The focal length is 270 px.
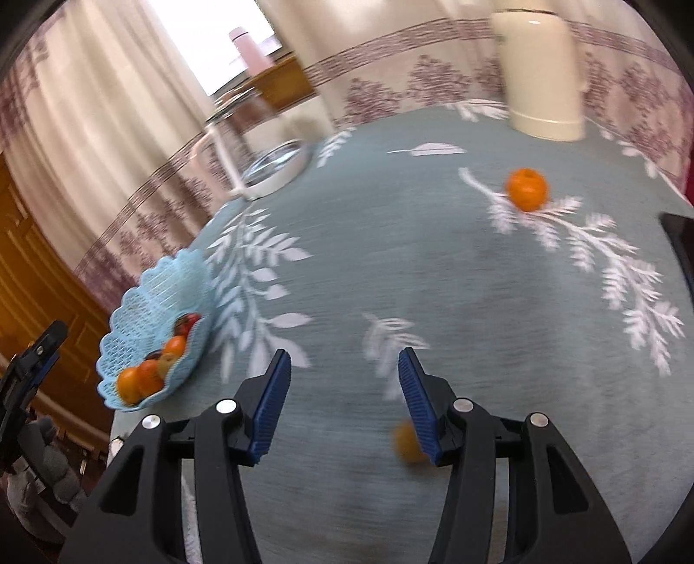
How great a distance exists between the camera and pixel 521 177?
0.172 metres

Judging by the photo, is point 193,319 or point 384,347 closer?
point 384,347

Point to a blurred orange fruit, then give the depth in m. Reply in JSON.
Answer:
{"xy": [406, 443], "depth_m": 0.111}

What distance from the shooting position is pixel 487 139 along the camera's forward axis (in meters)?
0.277

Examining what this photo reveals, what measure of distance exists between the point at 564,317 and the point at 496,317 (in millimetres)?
48

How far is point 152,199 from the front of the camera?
68.3 centimetres

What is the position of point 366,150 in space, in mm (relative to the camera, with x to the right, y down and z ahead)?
(33, -213, 381)

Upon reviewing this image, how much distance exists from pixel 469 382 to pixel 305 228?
0.243m

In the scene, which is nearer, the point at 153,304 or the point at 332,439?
the point at 332,439

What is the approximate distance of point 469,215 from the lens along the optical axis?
210 mm

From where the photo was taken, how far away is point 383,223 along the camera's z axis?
0.829 feet

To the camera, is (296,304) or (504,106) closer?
(296,304)

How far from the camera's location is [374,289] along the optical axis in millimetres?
207

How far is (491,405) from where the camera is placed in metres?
0.119

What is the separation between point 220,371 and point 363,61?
1.951ft

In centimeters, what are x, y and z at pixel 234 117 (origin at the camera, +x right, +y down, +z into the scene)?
(-18.9, -28.6, 36.0)

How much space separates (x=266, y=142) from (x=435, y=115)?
12.10 inches

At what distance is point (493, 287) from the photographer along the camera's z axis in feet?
0.532

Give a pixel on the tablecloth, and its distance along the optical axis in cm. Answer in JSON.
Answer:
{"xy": [434, 269], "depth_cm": 19.4}
